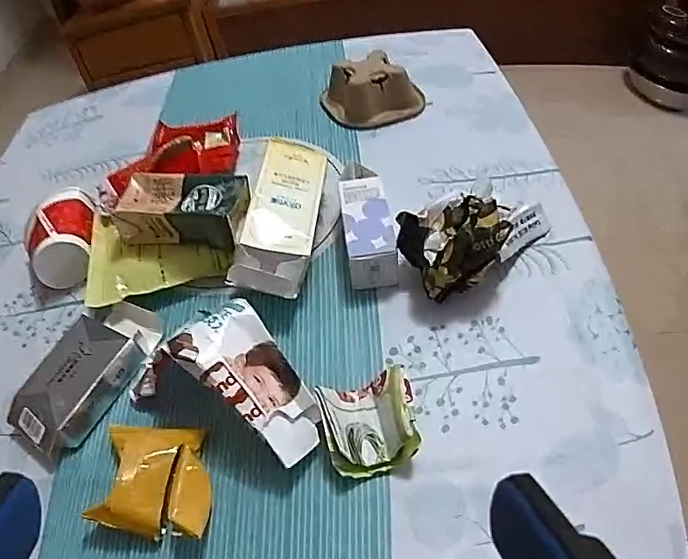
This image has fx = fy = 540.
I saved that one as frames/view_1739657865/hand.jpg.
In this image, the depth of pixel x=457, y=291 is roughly 0.36 meters.
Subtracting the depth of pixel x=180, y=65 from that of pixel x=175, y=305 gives -1.25 meters.
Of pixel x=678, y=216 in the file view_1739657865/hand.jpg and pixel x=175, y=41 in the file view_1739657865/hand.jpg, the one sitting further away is pixel x=175, y=41 in the file view_1739657865/hand.jpg.
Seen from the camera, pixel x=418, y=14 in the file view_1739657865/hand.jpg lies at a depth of 1.65 meters.
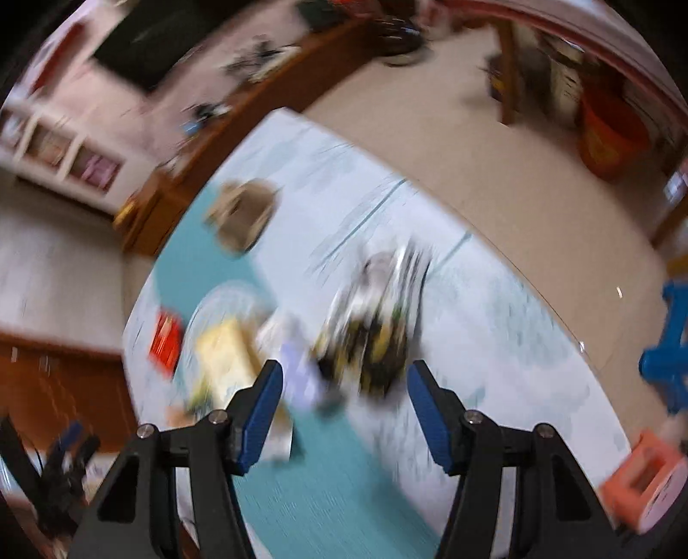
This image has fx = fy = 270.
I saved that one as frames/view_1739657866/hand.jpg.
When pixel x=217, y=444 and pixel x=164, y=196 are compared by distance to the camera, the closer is pixel x=217, y=444.
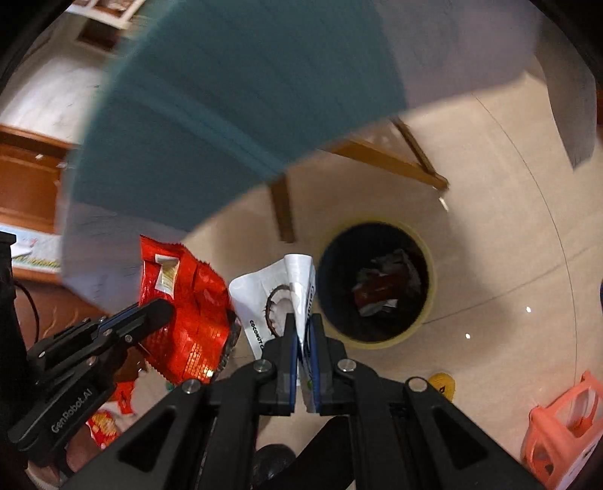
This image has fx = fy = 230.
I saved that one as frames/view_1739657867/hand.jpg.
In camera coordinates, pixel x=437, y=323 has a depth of 0.50 meters.
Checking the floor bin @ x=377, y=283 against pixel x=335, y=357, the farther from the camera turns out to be the floor bin @ x=377, y=283.
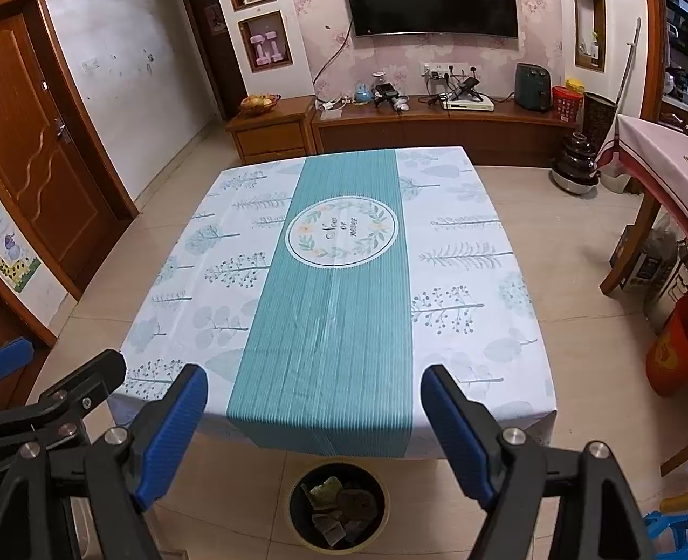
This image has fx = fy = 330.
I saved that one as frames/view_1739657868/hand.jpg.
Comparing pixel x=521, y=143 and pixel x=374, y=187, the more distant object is pixel x=521, y=143.
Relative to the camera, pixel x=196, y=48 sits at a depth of 2.65 meters.
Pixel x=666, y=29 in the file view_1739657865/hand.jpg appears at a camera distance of 1.48 meters.
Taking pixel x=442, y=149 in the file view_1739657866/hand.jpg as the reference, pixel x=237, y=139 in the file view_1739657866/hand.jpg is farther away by 0.34 meters.
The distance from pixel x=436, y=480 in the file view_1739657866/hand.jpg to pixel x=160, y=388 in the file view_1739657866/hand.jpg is 0.43 meters.
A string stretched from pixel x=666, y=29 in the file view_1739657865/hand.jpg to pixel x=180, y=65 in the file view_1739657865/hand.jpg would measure 1.69 meters.
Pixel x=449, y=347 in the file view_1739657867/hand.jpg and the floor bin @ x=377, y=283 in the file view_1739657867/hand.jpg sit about 0.27 meters from each other.
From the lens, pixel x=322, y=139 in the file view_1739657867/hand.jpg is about 0.13 meters away.
